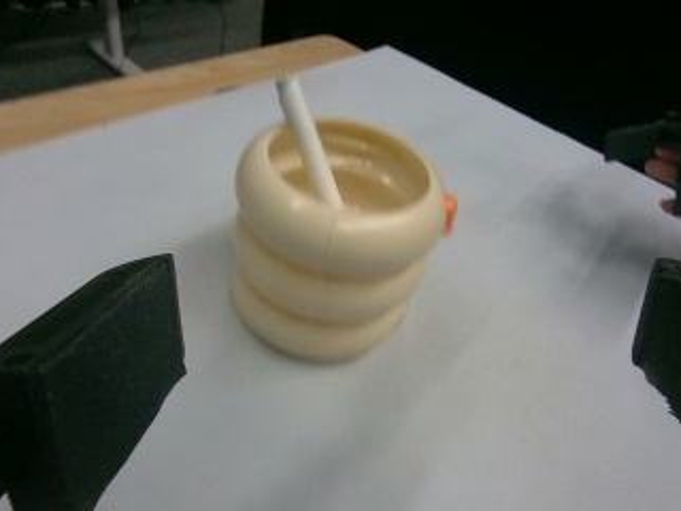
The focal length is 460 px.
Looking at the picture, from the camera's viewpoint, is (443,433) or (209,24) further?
(209,24)

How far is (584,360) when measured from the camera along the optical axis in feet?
0.948

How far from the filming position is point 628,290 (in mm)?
349

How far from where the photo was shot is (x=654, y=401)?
0.276 meters

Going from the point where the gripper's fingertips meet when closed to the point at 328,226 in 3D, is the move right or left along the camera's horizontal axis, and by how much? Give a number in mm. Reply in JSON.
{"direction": "left", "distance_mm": 20}

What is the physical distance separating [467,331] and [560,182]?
0.246 meters

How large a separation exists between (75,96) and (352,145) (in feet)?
1.033

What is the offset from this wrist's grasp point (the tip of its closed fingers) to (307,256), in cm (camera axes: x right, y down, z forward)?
(-2.9, -0.7, 8.4)

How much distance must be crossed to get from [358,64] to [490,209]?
278mm

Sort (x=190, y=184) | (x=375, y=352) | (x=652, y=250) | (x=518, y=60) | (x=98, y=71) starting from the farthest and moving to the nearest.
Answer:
(x=98, y=71), (x=518, y=60), (x=652, y=250), (x=190, y=184), (x=375, y=352)

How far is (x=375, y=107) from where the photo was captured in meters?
0.488

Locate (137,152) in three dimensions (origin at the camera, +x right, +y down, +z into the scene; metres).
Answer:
(-0.153, -0.078, 0.356)

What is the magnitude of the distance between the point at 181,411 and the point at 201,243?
115 mm

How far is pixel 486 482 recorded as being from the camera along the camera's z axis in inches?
8.72

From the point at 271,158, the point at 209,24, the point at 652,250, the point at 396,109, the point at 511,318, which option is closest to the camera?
the point at 271,158

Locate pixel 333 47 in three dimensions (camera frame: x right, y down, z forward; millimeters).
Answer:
(-9, -284, 631)

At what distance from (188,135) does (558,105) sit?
874mm

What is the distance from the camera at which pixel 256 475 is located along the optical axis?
206mm

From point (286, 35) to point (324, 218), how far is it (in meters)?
1.544

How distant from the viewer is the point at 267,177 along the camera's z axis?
7.82 inches

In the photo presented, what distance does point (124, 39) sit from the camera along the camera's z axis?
1931mm

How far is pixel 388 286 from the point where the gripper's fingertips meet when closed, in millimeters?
105

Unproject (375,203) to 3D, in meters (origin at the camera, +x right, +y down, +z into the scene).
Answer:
(0.021, -0.031, 0.271)

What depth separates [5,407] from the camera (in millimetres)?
58

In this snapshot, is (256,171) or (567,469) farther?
(567,469)

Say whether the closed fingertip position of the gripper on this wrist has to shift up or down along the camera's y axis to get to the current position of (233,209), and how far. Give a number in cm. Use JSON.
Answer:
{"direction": "up", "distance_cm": 4.0}

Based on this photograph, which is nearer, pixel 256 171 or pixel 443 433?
pixel 256 171
